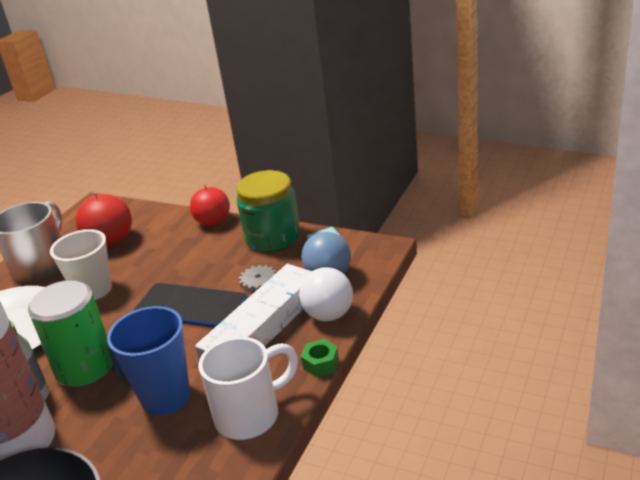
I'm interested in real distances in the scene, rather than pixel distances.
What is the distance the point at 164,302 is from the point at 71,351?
0.557 ft

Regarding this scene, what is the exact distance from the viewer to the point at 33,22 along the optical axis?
4.00 m

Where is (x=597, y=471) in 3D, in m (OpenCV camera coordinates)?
(0.609, 0.508, 1.678)

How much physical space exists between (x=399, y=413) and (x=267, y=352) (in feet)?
3.73

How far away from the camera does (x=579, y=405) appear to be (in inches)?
72.52

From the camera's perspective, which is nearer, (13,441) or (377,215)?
(13,441)

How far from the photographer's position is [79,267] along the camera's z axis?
1025 mm

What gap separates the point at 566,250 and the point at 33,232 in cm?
173.9

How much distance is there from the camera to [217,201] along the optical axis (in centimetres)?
116.6

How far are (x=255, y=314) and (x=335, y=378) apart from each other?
0.13m

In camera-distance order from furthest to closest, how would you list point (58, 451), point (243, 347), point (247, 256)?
point (247, 256) > point (243, 347) > point (58, 451)

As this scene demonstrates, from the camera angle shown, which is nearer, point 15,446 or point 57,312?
point 15,446

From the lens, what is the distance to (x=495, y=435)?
179.5 centimetres

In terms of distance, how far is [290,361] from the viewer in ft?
2.78

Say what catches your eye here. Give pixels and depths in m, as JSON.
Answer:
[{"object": "gear", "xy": [256, 277], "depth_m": 1.059}, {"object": "ball", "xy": [326, 294], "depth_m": 0.928}]

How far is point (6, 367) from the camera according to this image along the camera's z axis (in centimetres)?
77.2

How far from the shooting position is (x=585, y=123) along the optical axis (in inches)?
110.77

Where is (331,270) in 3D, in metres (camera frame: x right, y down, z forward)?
(0.014, 0.038, 0.950)
